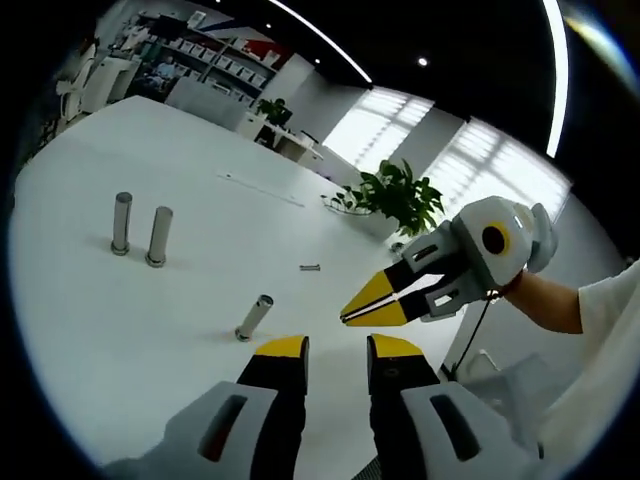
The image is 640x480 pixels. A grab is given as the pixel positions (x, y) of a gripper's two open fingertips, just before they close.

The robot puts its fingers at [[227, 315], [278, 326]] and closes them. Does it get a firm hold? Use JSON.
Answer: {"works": true}

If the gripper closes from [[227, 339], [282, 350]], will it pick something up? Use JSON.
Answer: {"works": false, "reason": "misses"}

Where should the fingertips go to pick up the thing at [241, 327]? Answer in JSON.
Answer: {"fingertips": [[240, 310], [266, 323]]}

